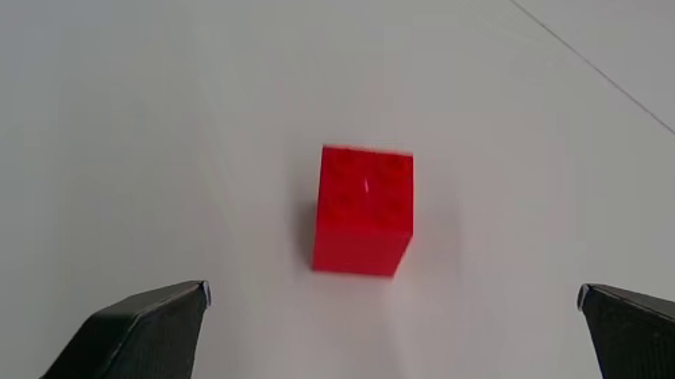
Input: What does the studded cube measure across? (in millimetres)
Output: 28 mm
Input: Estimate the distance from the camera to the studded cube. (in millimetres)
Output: 164 mm
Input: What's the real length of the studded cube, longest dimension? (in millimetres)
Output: 41 mm
